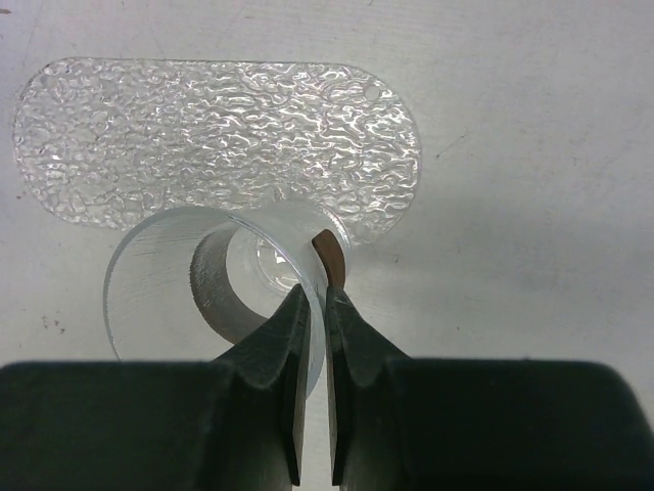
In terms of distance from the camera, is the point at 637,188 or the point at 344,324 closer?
the point at 344,324

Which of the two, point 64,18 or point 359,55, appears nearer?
point 359,55

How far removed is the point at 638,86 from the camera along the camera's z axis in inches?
8.47

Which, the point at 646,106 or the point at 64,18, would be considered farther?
the point at 64,18

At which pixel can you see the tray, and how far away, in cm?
(204, 133), 26.7 cm

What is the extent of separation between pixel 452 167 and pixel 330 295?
0.480 ft

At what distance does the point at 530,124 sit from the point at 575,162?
0.109 feet

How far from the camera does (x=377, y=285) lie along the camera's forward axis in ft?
0.852

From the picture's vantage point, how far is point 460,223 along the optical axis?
0.244m

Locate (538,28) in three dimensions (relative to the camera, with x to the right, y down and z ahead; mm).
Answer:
(118, -120, 221)

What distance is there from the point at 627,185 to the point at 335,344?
0.221 metres

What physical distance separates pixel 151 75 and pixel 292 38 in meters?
0.100

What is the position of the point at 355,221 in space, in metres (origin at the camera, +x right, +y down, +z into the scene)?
(0.019, -0.014, 0.256)

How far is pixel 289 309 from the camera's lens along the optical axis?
4.53 inches

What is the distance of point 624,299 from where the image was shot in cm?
23.2

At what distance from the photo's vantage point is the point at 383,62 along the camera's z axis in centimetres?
23.9

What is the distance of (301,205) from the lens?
26.1cm

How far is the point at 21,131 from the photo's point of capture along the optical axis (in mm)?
295
